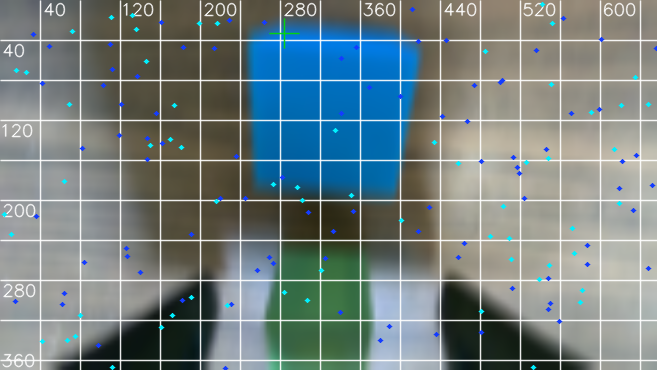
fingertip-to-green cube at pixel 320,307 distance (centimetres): 2
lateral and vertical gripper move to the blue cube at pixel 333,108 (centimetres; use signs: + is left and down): [0, -6]
